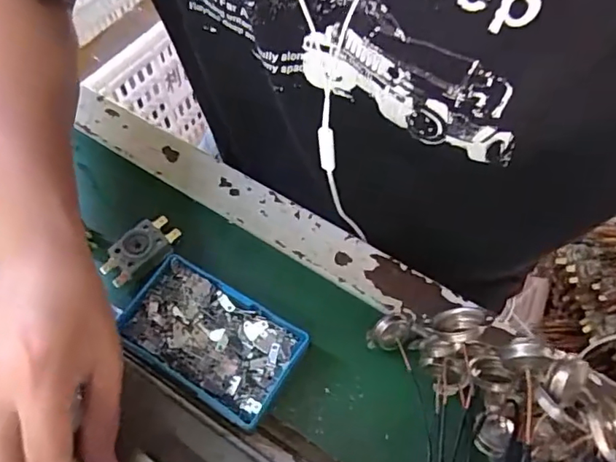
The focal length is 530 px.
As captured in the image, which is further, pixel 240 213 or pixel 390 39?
pixel 240 213

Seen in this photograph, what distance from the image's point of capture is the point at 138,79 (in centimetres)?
70.2

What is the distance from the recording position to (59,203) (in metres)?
0.29

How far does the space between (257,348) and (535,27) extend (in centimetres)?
24.5

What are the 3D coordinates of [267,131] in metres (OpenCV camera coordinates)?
(-0.028, -0.070, 0.369)

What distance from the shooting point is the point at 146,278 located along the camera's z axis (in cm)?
37.7

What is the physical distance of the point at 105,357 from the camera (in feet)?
0.88

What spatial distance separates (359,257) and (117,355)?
0.19 metres

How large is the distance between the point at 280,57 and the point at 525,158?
0.480ft

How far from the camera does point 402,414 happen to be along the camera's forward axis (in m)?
0.35

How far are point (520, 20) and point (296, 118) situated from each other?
152mm

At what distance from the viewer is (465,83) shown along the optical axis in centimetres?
25.7

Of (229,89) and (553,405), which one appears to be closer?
(553,405)

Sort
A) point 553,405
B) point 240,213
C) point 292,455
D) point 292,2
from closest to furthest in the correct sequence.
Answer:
point 553,405
point 292,2
point 292,455
point 240,213

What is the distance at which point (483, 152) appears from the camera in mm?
293

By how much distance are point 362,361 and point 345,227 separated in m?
0.10

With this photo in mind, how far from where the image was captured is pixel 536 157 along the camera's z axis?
277mm

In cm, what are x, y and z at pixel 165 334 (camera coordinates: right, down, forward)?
(-9.6, 7.0, 35.4)

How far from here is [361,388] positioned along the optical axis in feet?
1.17

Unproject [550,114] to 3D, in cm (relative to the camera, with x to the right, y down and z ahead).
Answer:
(11.3, -5.4, 24.9)

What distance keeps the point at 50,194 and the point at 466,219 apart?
25.9 centimetres

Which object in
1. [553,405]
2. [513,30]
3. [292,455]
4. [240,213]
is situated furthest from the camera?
[240,213]
